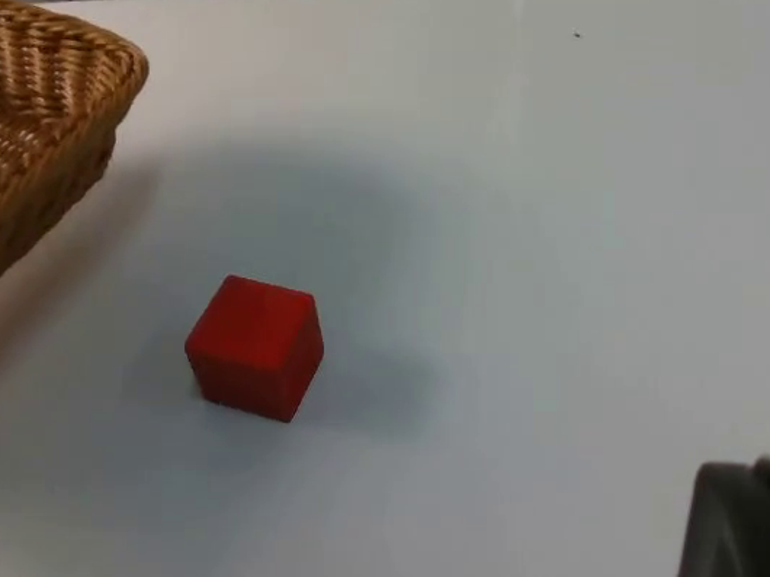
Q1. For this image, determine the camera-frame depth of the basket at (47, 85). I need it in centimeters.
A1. About 52.0 cm.

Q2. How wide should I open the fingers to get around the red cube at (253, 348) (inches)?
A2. About 2.7 in.

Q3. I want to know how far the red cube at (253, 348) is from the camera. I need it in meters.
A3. About 0.427 m.

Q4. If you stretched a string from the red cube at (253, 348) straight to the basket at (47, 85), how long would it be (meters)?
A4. About 0.221 m.

